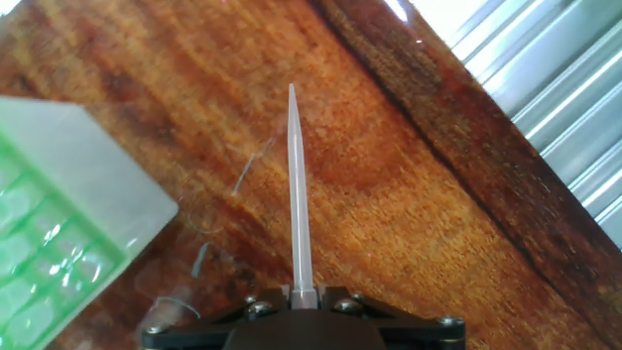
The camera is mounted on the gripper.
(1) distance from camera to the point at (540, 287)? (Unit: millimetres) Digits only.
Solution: 395
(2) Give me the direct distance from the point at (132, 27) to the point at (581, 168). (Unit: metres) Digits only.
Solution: 0.385
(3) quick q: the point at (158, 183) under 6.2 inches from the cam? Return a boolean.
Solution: False
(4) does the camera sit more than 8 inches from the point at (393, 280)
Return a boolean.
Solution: True
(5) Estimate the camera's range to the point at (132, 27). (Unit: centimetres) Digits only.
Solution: 35.3
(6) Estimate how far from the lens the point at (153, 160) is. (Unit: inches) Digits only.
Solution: 14.7
